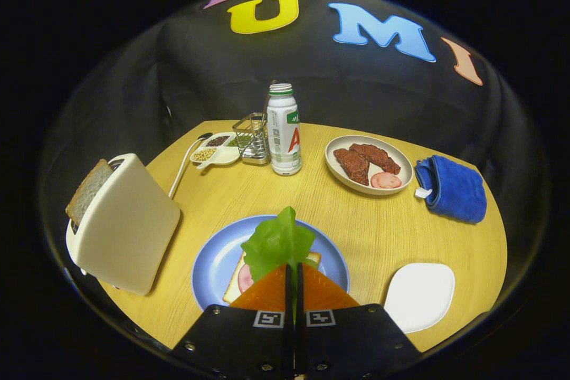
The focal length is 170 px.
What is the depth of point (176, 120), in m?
0.648
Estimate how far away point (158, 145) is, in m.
0.647
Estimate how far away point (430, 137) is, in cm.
46.5
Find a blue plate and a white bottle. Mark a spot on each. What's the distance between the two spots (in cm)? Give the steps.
Blue plate: at (216, 260), depth ≈ 20.7 cm
White bottle: at (282, 107), depth ≈ 24.9 cm
Difference across the image ≈ 28.8 cm
Depth difference = 24.9 − 20.7 = 4.2 cm
Total distance = √(difference across the image² + depth difference²) = √(28.8² + 4.2²) = 29.1 cm
